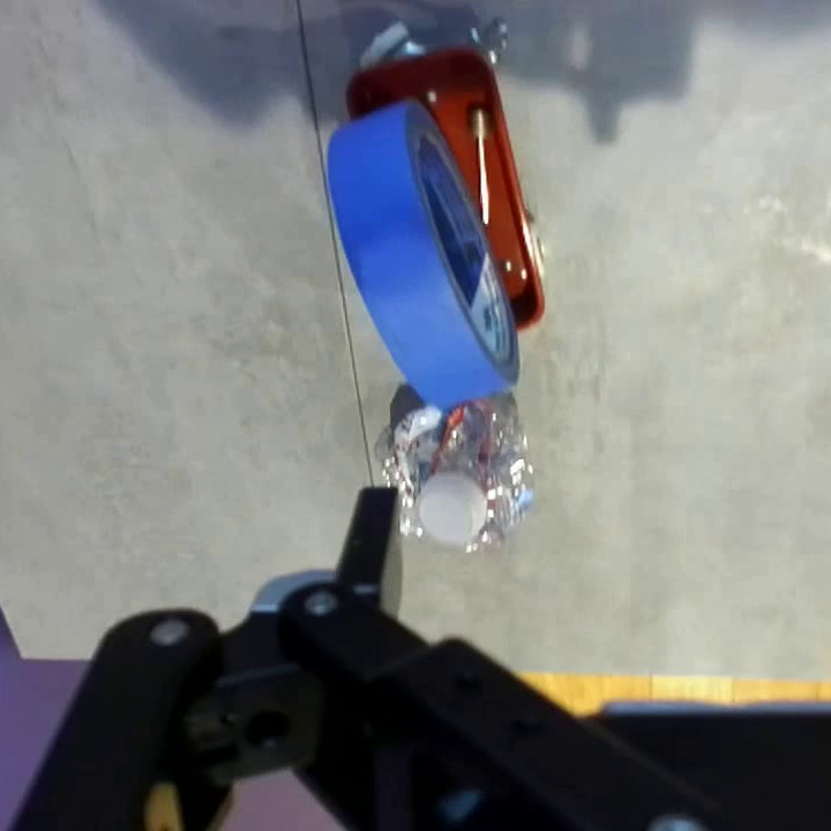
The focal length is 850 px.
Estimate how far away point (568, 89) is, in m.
0.312
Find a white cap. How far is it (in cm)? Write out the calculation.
Location: (450, 498)
Edge pixels: (440, 542), (463, 473)
Apparent size = √((463 − 440)² + (542 − 473)²) = 73 px
Physical size ≈ 2.9 cm
Depth = focal length × physical size ÷ apparent size = 850 × 2.9 ÷ 73 = 33.8 cm
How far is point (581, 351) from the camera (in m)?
0.355
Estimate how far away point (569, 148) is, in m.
0.321
